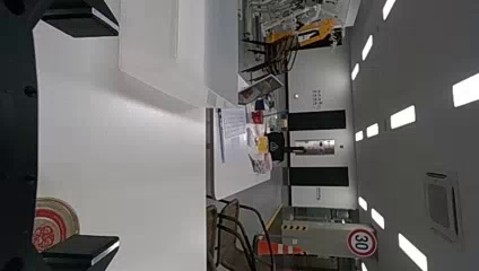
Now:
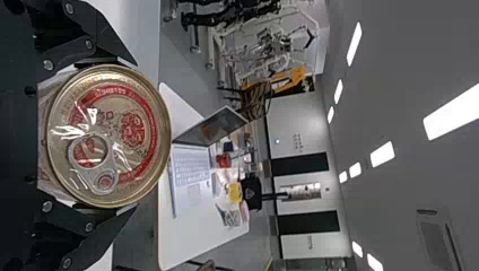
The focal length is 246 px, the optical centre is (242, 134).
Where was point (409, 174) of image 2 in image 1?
[426, 139]
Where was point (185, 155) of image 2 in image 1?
[230, 112]
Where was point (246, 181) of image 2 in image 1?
[272, 135]
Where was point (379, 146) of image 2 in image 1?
[400, 109]
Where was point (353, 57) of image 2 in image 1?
[389, 10]
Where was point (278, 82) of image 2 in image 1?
[304, 35]
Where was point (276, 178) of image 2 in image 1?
[292, 133]
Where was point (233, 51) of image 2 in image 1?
[261, 0]
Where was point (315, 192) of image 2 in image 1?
[329, 148]
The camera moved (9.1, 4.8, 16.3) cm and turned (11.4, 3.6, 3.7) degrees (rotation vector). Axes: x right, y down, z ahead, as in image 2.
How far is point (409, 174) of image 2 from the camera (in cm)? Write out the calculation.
Same point in image 1: (426, 139)
Lens distortion: small
Without the rotation = (426, 139) rotated by (-11.4, -3.6, -3.7) degrees = (408, 176)
Shift in y = 176 − 174 = 2 px, too small to triangulate
Depth ≈ 350.5 cm
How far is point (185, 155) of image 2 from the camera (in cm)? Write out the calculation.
Same point in image 1: (230, 112)
Lens distortion: small
Without the rotation = (230, 112) rotated by (-11.4, -3.6, -3.7) degrees = (215, 162)
Shift in x = 215 − 185 = 30 px
Pixels from centre = 215 − 242 = -27 px
Depth = (focal length × move right − pixels from centre × move ahead) ÷ shift = (246 × 9.1 − (-27) × 16.3) ÷ 30 = (2238.6 − (-440.1)) ÷ 30 = 2678.7 ÷ 30 = 89.3 cm
